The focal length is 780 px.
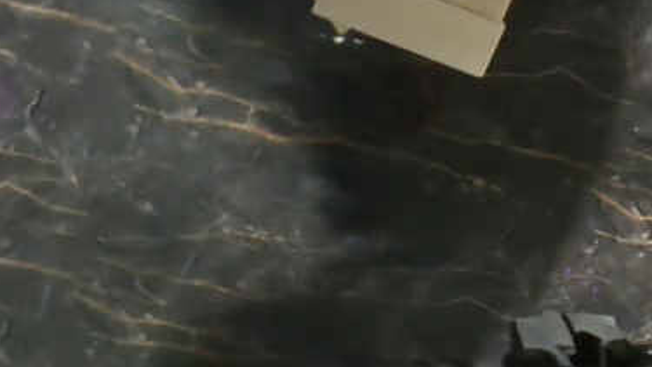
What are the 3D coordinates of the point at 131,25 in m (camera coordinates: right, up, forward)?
(-0.094, 0.078, 0.400)

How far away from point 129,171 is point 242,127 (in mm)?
66

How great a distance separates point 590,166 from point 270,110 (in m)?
0.174

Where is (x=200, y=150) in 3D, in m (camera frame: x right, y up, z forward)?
(-0.065, 0.018, 0.427)

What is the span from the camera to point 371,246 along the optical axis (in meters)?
0.446

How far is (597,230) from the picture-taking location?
1.417ft

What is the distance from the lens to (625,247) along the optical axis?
0.436m

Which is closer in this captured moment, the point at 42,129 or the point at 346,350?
the point at 42,129

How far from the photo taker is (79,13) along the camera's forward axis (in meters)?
0.399

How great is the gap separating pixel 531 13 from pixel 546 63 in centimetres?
2.8

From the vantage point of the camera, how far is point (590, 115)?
40.1 cm

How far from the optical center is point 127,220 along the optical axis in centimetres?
44.9

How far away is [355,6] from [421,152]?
124 millimetres

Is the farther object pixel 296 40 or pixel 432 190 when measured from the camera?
pixel 432 190

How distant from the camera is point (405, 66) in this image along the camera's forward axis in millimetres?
397

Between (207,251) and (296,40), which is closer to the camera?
(296,40)

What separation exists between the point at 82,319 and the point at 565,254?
0.281 meters

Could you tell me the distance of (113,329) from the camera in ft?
1.584

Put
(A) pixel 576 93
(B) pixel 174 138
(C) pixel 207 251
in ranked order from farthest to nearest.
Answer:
(C) pixel 207 251 > (B) pixel 174 138 > (A) pixel 576 93

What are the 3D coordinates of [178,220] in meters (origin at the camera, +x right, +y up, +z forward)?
(-0.080, -0.020, 0.447)

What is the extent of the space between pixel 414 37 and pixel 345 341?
0.223 meters

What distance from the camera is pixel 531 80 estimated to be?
0.395 m

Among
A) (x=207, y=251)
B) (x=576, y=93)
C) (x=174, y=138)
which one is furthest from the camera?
(x=207, y=251)
